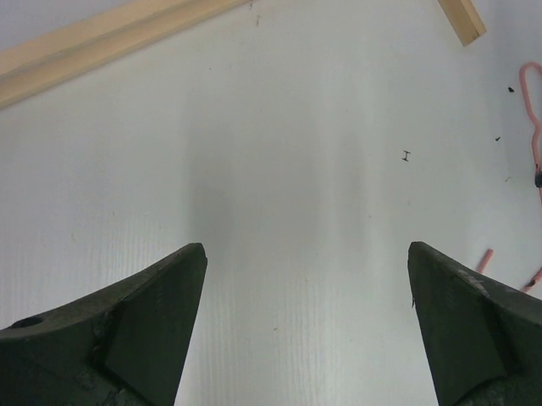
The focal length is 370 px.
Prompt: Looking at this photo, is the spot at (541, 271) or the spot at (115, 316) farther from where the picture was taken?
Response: The spot at (541, 271).

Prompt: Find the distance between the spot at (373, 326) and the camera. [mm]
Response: 317 mm.

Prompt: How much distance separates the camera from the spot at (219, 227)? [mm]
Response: 303 mm.

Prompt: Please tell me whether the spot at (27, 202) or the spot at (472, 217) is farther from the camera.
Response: The spot at (472, 217).

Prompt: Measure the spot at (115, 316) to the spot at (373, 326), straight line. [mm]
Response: 277 mm.

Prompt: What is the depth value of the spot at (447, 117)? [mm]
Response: 353 mm.

